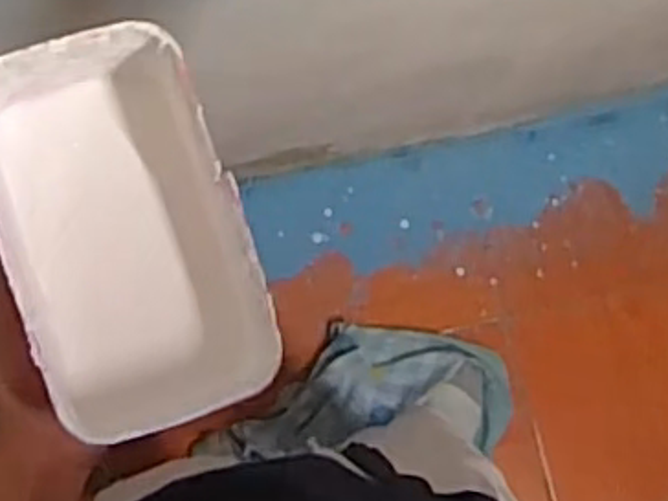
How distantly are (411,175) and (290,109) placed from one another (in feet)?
1.481

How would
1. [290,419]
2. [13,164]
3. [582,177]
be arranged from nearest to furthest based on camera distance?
[13,164] → [290,419] → [582,177]

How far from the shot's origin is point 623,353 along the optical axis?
1732 mm

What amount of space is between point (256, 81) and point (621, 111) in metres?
0.892

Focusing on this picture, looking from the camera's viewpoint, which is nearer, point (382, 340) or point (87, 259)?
point (87, 259)

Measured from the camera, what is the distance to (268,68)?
101.6 cm

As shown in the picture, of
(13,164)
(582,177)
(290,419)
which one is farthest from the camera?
(582,177)

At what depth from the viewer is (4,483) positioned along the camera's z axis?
513 millimetres

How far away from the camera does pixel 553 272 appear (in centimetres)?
174.1

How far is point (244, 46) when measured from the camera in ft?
3.038

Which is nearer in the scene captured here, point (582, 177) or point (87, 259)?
point (87, 259)

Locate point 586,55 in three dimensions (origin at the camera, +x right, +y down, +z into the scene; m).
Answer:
(0.331, -0.256, 1.376)

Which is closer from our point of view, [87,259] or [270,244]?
[87,259]

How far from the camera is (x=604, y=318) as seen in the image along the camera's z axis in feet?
5.710

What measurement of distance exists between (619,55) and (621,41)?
0.035 metres

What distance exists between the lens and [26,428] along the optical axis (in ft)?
1.695

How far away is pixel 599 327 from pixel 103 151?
4.408 feet

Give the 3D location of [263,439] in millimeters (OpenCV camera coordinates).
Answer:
(-108, 289, 1565)

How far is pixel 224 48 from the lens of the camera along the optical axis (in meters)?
0.901

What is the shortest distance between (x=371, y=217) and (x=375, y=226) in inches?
0.63

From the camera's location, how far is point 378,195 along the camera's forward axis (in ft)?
5.503

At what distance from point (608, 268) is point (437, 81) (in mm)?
584

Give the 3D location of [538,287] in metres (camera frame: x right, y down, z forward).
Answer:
(0.341, 0.061, 1.739)
